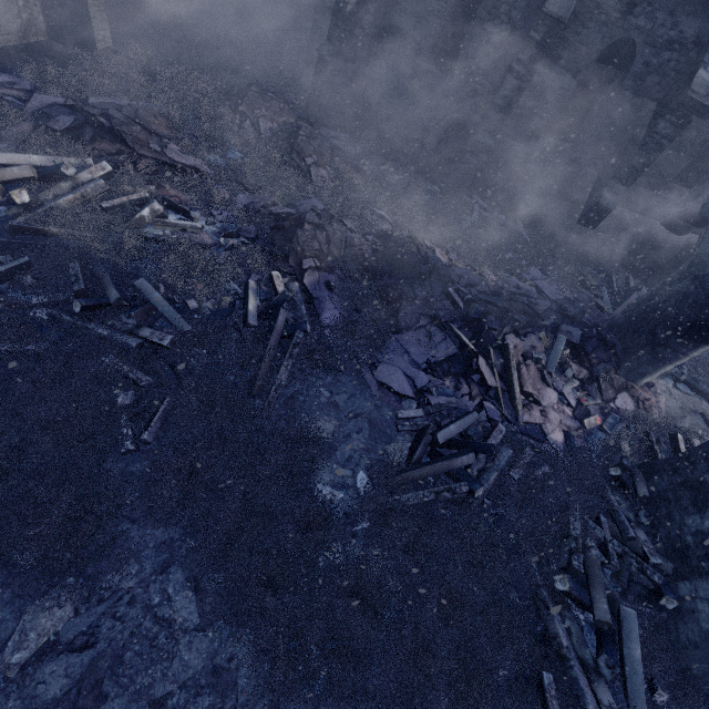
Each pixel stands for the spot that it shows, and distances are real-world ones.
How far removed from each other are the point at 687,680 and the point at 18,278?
11.8 meters

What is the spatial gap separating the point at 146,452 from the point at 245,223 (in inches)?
212

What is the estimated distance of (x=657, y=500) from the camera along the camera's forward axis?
257 inches

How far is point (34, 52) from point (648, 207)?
1884 cm

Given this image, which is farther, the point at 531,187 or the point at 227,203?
the point at 531,187

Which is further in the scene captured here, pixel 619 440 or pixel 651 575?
pixel 619 440

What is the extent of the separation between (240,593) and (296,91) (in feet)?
50.2

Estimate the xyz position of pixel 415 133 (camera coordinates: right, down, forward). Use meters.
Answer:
(2.11, -7.57, 12.14)

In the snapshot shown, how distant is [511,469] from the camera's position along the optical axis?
6250 mm

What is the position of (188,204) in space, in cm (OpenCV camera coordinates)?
(-350, -317, 749)

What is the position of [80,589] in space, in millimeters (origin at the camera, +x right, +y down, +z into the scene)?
(-2931, 2516, 3789)

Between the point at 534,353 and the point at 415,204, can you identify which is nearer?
the point at 534,353

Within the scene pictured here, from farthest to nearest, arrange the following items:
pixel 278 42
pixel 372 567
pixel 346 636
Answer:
pixel 278 42 > pixel 372 567 > pixel 346 636

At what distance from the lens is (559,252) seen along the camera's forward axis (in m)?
12.1

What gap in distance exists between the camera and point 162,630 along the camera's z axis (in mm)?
3857

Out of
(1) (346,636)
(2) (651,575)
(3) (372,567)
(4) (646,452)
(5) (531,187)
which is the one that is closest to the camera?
(1) (346,636)

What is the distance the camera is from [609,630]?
4.86m

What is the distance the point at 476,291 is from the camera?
341 inches

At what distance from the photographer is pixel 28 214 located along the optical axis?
6.07 metres

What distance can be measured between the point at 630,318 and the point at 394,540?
9.05 m

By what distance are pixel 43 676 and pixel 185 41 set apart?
52.9 feet

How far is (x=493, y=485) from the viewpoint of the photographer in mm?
6168

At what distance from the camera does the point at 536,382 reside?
7.93 m
